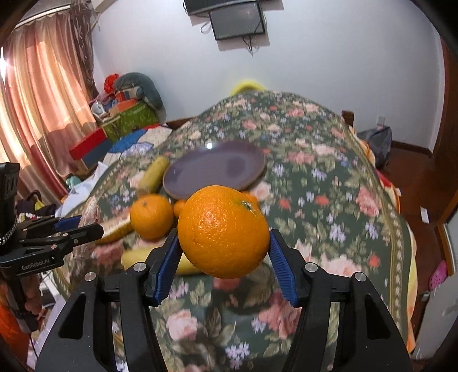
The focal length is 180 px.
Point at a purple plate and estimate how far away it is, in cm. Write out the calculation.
Pixel: (234, 164)
Endpoints: (163, 176), (265, 159)
Size in the image = sqrt((265 - 163)**2 + (176 - 159)**2) = 103 px
Physical size ~ 19.6 cm
Depth = focal length * physical size / size in the image = 180 * 19.6 / 103 = 34.3 cm
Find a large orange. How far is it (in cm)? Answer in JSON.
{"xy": [223, 231], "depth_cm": 9.1}
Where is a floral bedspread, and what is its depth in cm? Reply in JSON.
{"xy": [318, 191], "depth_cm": 25.4}
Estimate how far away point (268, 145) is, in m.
0.395
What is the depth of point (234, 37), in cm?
99.1
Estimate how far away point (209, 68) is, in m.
1.270
